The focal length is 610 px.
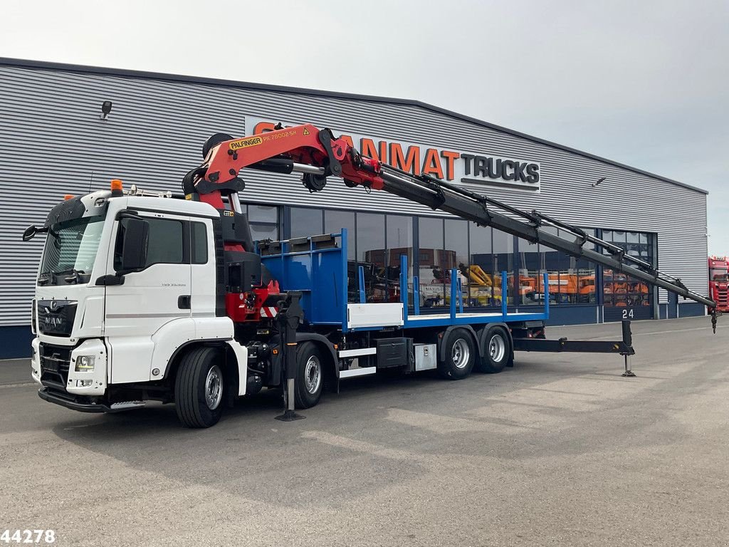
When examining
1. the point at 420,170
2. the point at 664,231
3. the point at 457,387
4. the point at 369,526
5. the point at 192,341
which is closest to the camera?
the point at 369,526

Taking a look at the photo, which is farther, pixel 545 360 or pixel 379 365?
pixel 545 360

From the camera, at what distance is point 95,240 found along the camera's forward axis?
7.27 metres

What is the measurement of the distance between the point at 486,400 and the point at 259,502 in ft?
18.2

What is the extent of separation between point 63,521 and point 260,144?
6103mm

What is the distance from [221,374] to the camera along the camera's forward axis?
8164 millimetres

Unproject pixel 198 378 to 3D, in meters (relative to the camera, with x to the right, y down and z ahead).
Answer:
(-2.06, 1.30, 7.55)

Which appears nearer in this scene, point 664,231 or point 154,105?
point 154,105

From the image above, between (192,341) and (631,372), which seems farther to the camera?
(631,372)

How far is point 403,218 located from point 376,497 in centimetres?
1948

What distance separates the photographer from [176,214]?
307 inches

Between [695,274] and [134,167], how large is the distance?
34.1 m

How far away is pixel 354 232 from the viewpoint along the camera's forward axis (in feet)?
73.4

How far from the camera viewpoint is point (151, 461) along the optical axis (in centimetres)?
643

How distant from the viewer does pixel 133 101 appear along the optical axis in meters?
18.3

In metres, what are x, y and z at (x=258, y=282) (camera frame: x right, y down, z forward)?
(-1.61, 0.13, 9.21)

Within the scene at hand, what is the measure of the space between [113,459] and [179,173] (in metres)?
13.8

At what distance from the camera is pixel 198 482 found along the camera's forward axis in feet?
18.6

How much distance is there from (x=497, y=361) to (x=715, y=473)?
7.72 meters

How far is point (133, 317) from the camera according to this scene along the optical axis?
7227mm

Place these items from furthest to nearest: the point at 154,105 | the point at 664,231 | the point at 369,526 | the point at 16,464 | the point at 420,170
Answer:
the point at 664,231 > the point at 420,170 > the point at 154,105 > the point at 16,464 > the point at 369,526

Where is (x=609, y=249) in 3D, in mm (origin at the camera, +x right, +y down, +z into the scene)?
(6535, -636, 16250)

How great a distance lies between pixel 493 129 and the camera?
89.6 feet
